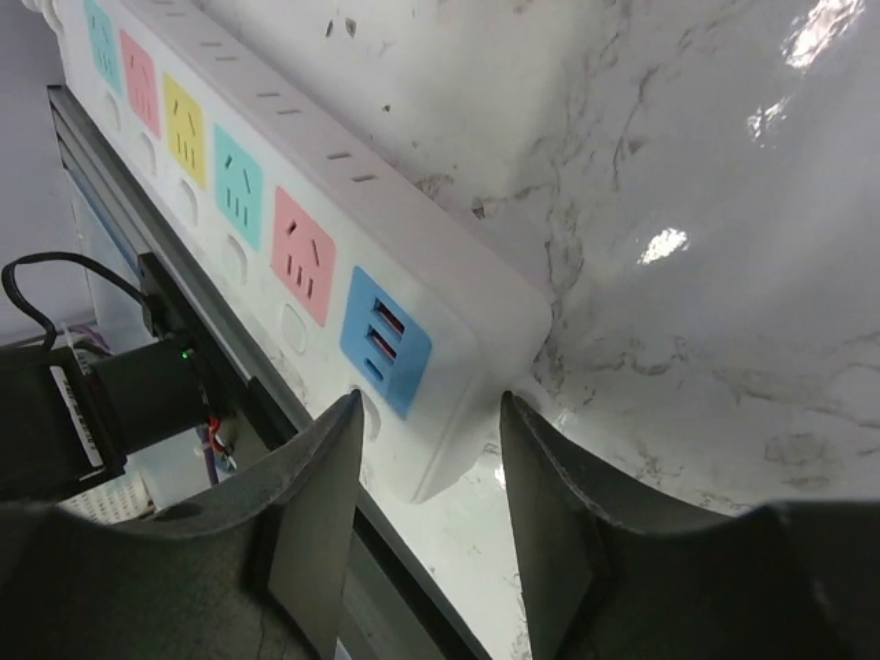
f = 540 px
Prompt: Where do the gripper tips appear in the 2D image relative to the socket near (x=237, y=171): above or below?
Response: The gripper tips appear below the socket near (x=237, y=171) in the 2D image.

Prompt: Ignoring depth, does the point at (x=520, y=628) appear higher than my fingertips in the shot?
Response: No.

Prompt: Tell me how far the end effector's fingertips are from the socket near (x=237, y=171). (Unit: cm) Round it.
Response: The gap is 10 cm.

